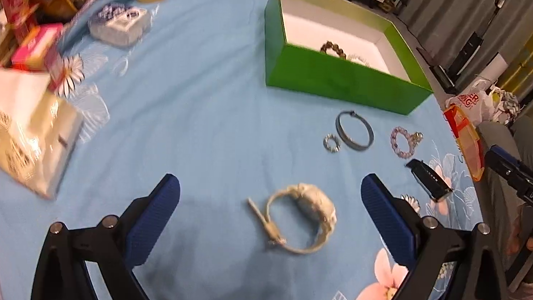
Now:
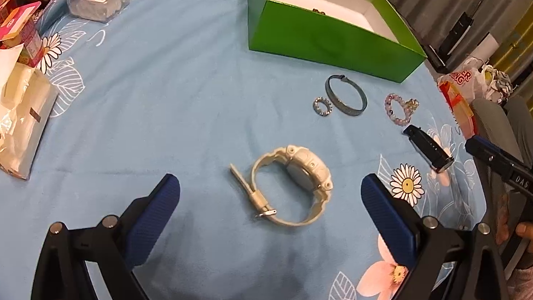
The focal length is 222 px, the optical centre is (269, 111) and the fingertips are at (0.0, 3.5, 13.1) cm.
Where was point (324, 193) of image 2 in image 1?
[329, 226]
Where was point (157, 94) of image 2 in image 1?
[180, 128]
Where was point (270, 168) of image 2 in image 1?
[282, 202]
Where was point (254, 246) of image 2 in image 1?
[265, 268]
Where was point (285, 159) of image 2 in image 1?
[297, 195]
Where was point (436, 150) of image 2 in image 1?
[436, 181]
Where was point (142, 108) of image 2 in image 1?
[166, 141]
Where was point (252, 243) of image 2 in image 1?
[263, 266]
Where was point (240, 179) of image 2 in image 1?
[256, 210]
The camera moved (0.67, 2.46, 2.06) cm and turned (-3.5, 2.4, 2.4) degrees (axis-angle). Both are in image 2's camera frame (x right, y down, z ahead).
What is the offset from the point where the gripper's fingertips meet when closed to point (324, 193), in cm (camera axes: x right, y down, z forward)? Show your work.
Match in image 1: (329, 226)
Lens distortion: too large to triangulate
Depth by eye ≈ 15.6 cm
Right of the camera ≈ 4.2 cm
Down from the camera ≈ 6.2 cm
Offset = (right, down, depth) - fingertips = (4.2, 6.2, 15.6) - (0.0, 3.5, 13.1) = (4.2, 2.7, 2.5) cm
Between the fingers? no
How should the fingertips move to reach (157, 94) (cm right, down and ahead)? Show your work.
Match in image 1: (180, 128)
Lens distortion: too large to triangulate
Depth by eye ≈ 18.8 cm
Right of the camera ≈ -10.4 cm
Down from the camera ≈ -1.6 cm
Offset = (right, down, depth) - fingertips = (-10.4, -1.6, 18.8) - (0.0, 3.5, 13.1) = (-10.4, -5.1, 5.7) cm
Between the fingers? no
